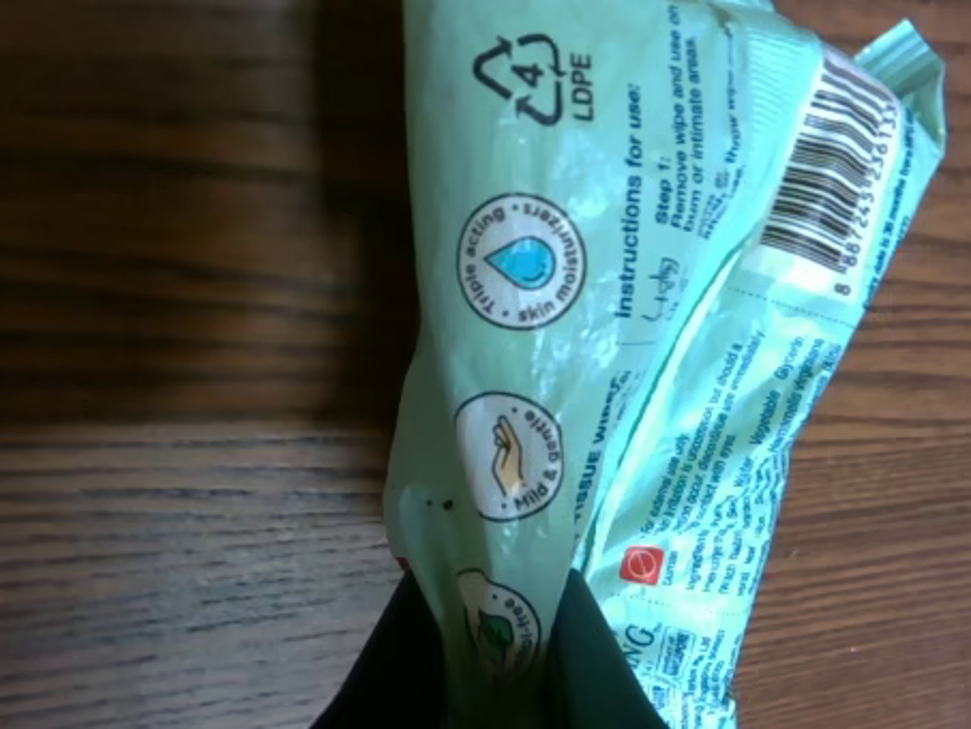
The direct distance between the barcode at (x=819, y=219) and the green packet at (x=671, y=164) works out to three centimetres.
The image puts the barcode at (x=819, y=219) at a depth of nine centimetres.
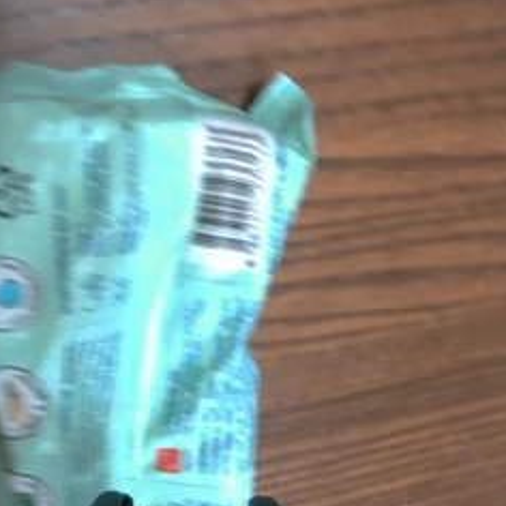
The image puts the barcode at (x=230, y=241) at a depth of thirteen centimetres.
